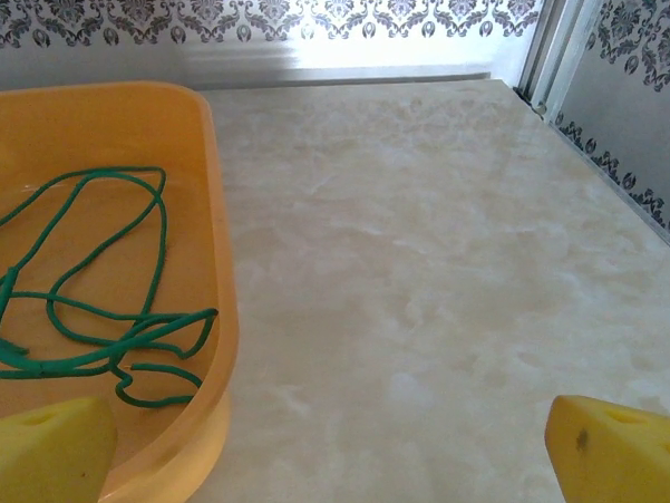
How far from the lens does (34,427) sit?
0.074 m

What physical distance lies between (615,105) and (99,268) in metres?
0.436

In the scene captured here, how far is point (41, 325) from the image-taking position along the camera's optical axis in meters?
0.208

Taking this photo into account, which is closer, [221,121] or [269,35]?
[221,121]

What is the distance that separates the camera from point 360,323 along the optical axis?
0.723 ft

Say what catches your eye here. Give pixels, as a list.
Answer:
- green cables (74, 305)

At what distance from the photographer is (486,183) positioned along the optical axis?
314 mm

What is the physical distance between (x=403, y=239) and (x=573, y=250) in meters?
0.103

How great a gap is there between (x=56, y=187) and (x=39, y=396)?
0.150 metres

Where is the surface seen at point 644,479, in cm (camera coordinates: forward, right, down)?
(6.8, 4.8, 3.5)

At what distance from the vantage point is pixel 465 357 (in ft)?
0.684

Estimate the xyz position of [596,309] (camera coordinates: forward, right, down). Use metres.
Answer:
(0.232, 0.139, 0.031)

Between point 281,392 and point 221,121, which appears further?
point 221,121

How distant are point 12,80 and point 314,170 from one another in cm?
31.5

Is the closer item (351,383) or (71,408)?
(71,408)

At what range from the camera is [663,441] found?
0.071m

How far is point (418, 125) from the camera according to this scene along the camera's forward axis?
1.227 feet

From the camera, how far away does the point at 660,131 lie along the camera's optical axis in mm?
351
